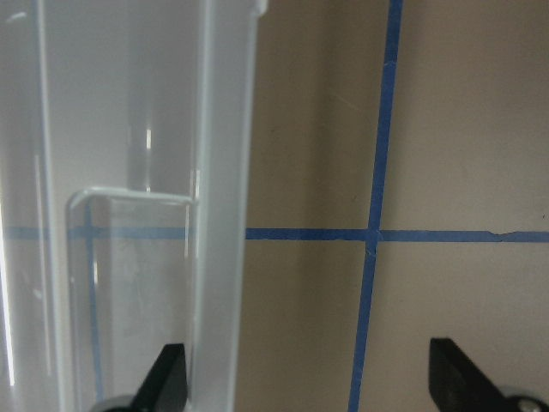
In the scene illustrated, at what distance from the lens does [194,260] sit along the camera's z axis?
324mm

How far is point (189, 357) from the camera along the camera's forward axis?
0.34m

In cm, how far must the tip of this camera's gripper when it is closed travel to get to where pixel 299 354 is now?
21.1

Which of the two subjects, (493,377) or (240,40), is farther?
(493,377)

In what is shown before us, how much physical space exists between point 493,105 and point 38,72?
34.1 cm

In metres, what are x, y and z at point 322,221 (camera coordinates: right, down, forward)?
(0.038, 0.012, 0.327)

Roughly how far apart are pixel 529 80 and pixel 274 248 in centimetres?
24.1

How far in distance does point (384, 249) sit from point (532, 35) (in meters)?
0.20

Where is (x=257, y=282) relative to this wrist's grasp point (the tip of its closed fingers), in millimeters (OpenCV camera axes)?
(-27, 7, 175)

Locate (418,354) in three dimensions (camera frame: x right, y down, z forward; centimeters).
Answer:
(13.0, 13.7, 36.7)

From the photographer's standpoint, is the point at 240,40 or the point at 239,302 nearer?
the point at 240,40

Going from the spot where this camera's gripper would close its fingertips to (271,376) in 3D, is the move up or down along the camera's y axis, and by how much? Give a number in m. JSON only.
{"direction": "down", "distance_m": 0.096}

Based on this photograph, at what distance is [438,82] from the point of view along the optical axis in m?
0.31

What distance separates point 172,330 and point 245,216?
0.379 feet

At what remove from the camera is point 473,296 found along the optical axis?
35.6cm

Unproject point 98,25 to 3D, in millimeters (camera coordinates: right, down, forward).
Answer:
(-123, -125, 276)

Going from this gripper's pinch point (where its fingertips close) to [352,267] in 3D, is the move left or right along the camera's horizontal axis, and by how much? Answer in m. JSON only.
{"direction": "right", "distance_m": 0.053}

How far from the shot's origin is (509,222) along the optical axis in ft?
1.12

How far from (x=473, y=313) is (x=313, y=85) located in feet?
0.81

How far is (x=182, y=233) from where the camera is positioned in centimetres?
31.8

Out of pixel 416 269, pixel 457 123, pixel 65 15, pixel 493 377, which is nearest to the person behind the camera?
pixel 65 15

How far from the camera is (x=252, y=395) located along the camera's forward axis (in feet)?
1.19

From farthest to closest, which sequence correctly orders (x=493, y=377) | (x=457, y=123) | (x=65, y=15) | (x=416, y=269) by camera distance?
(x=493, y=377) > (x=416, y=269) > (x=457, y=123) > (x=65, y=15)

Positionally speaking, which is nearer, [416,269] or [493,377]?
[416,269]

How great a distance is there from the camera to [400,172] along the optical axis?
32.2cm

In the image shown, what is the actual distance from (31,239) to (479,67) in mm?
370

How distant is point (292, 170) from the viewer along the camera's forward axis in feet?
1.03
